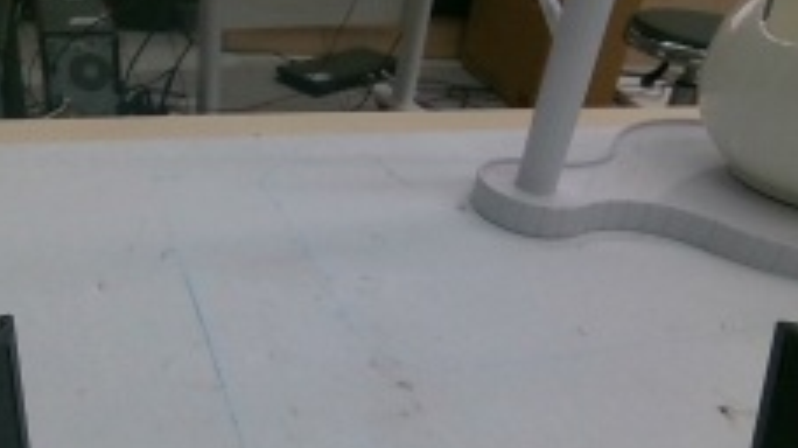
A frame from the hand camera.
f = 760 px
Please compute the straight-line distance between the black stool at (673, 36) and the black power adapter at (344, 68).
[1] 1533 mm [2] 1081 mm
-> 2
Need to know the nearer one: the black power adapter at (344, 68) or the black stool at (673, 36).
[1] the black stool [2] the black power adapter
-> 1
